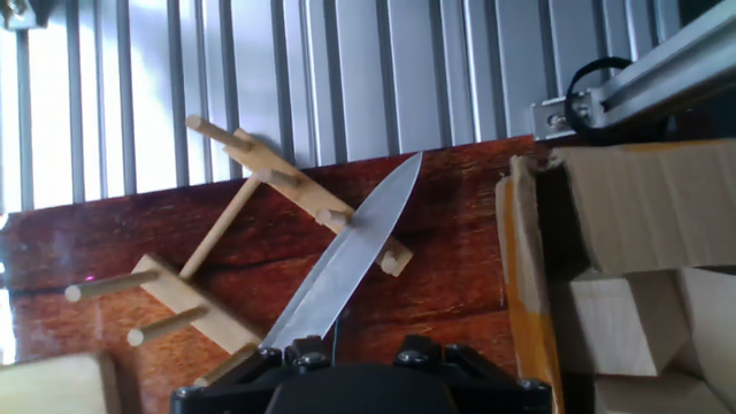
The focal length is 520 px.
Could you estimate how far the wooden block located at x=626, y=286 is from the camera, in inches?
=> 9.8
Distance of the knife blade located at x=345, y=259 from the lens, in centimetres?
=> 35.6
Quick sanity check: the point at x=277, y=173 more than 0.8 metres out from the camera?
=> nope
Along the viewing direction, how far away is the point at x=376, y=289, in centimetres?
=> 38.1
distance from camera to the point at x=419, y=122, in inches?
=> 15.4
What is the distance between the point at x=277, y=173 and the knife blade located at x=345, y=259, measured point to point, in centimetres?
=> 7.6
